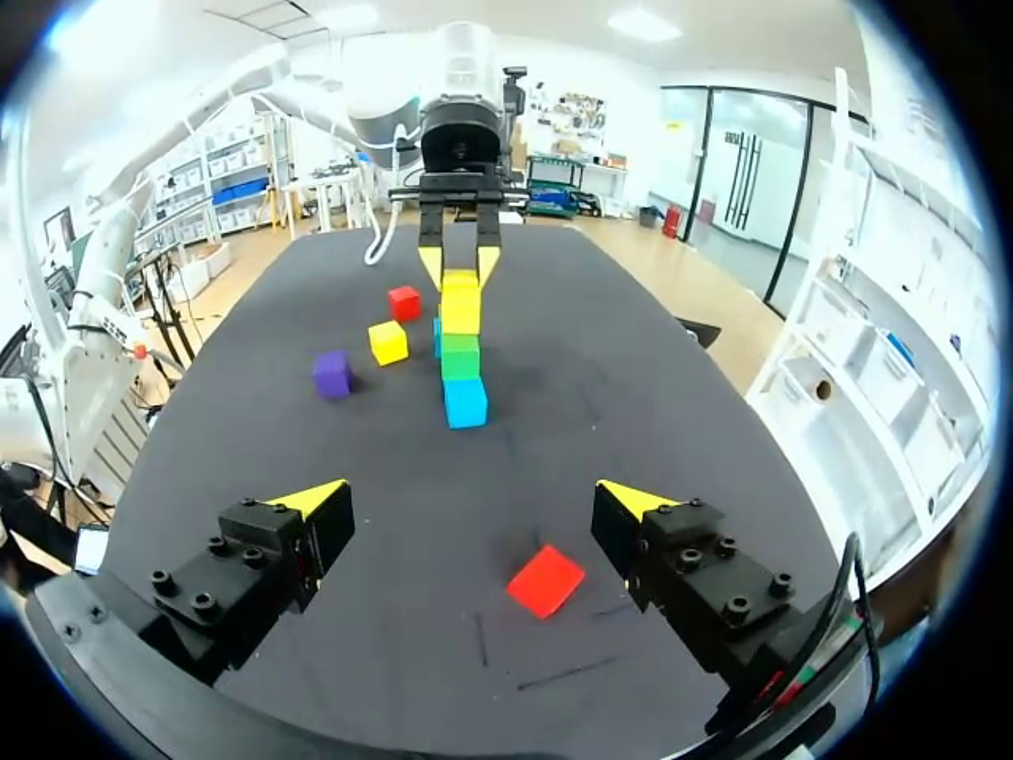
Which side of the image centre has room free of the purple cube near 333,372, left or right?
right
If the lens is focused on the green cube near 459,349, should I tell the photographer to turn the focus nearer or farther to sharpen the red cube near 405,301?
farther
